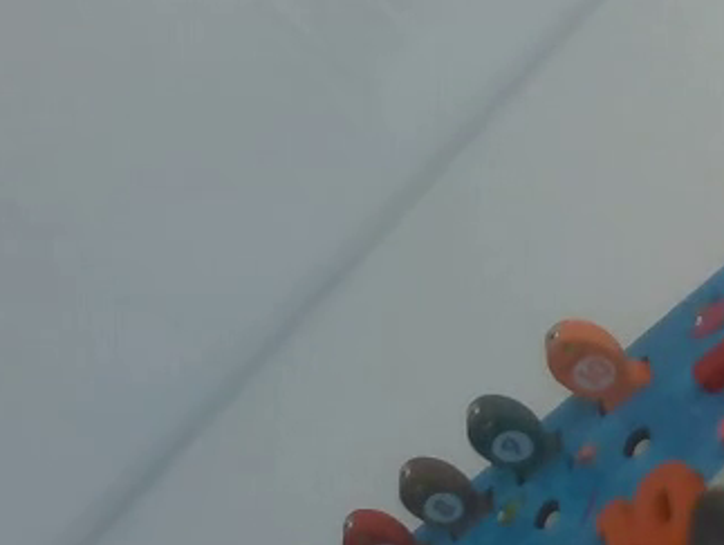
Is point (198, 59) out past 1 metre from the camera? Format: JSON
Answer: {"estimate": false}
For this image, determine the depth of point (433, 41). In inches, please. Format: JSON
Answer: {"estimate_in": 29.7}
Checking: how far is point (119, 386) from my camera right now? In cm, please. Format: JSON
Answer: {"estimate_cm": 84.6}
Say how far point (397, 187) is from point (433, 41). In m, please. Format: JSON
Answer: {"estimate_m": 0.088}
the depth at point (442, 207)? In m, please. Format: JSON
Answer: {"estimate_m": 0.765}
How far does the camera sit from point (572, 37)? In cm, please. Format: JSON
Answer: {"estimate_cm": 74.8}
